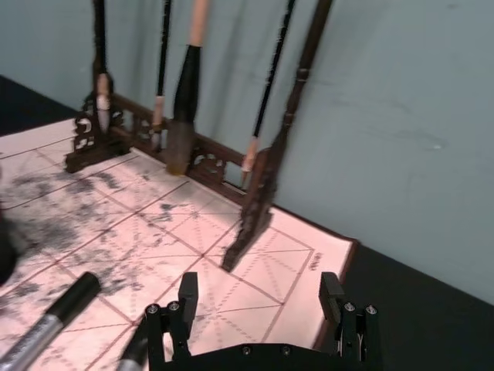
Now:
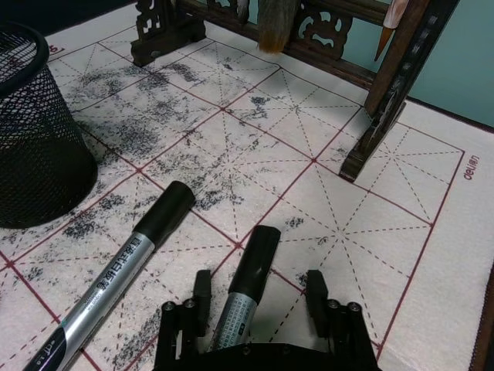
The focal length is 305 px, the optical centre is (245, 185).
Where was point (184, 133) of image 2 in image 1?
[101, 231]
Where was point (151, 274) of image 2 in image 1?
[55, 351]
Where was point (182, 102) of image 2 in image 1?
[103, 205]
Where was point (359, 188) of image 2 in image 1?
[233, 277]
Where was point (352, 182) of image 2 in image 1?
[229, 272]
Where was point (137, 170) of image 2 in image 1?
[54, 262]
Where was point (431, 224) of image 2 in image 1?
[281, 303]
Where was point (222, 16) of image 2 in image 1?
[142, 145]
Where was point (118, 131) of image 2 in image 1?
[42, 228]
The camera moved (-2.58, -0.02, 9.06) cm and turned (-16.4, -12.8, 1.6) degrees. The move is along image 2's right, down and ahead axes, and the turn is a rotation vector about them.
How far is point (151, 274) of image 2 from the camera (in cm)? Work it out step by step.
In image 1: (55, 351)
Lens distortion: small
Corrected for the turn = (55, 351) rotated by (16.4, 12.8, -1.6) degrees = (155, 244)
Parallax in y = 244 − 274 = -30 px
Pixels from centre = 244 − 185 = 59 px
Depth = (focal length × move down − pixels from centre × move ahead) ÷ parallax = (305 × (-0.02) − 59 × 9.06) ÷ (-30) = (-6.1 − 534.54) ÷ (-30) = -540.64 ÷ (-30) = 18.0 cm
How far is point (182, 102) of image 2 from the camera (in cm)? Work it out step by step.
In image 1: (103, 205)
Lens distortion: small
Corrected for the turn = (103, 205) rotated by (16.4, 12.8, -1.6) degrees = (177, 121)
Parallax in y = 121 − 102 = 19 px
Pixels from centre = 121 − 185 = -64 px
Depth = (focal length × move down − pixels from centre × move ahead) ÷ parallax = (305 × (-0.02) − (-64) × 9.06) ÷ 19 = (-6.1 − (-579.84)) ÷ 19 = 573.74 ÷ 19 = 30.2 cm
